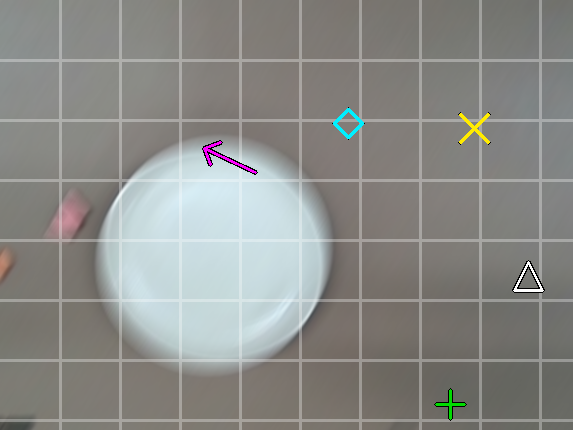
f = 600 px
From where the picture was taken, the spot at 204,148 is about 527 millimetres away.
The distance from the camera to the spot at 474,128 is 551 millimetres.
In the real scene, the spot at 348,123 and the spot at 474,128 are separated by 114 millimetres, point to point.
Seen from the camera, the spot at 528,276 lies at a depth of 568 millimetres.
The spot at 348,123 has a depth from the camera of 546 millimetres.
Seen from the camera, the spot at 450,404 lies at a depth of 579 millimetres.
